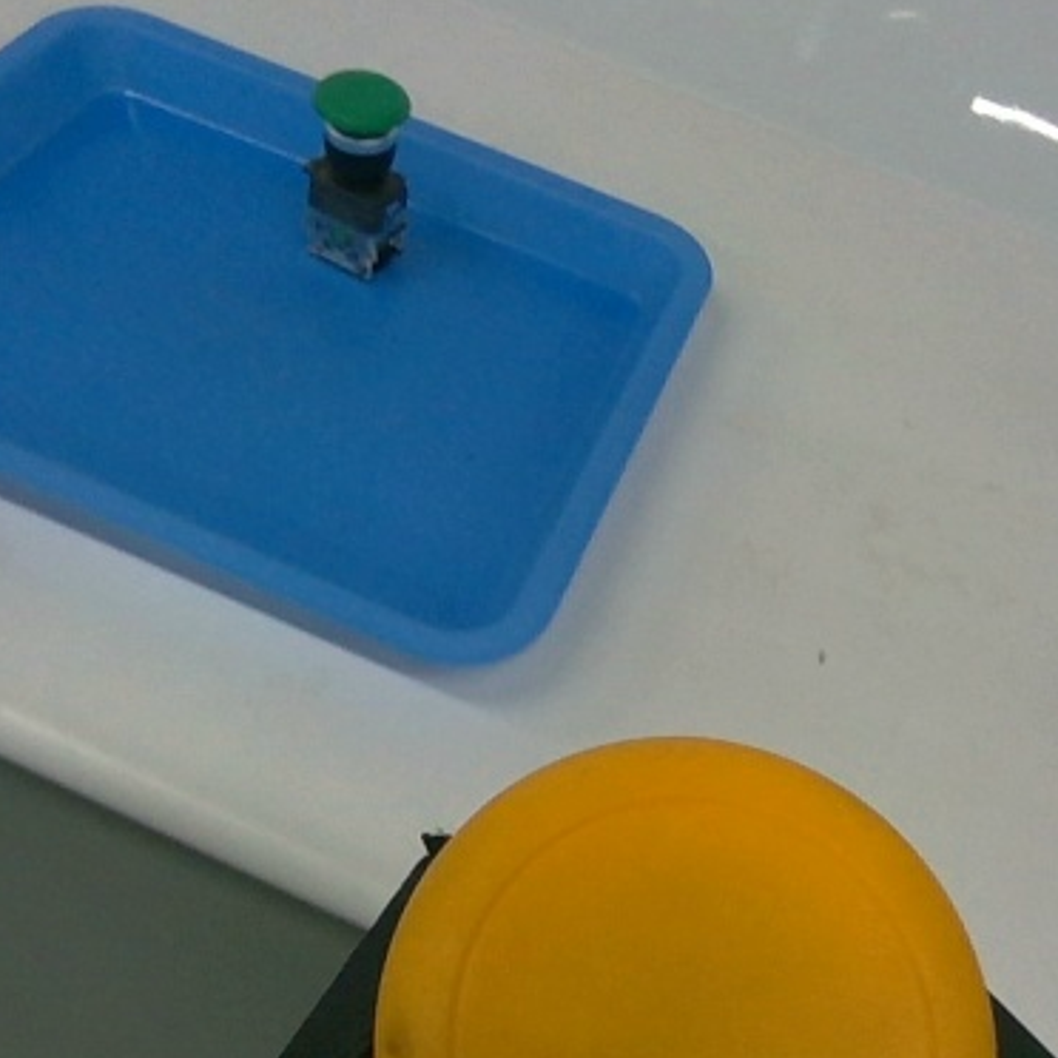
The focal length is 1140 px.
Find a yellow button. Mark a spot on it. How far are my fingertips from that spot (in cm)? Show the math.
Where the fingertips would meet: pixel (634, 895), depth ≈ 10.1 cm
Yellow button: pixel (689, 1033), depth ≈ 6.5 cm
Ahead = object depth - fingertip depth = 6.5 - 10.1 = -3.6 cm
Right of the fingertips ≈ 0.0 cm
Down from the fingertips ≈ 0.0 cm
Straight-line distance = √(ahead² + right² + down²) = √((-3.6)² + 0.0² + 0.0²) = 3.6 cm
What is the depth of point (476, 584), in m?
0.407
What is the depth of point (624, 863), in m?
0.069
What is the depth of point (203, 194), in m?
0.498
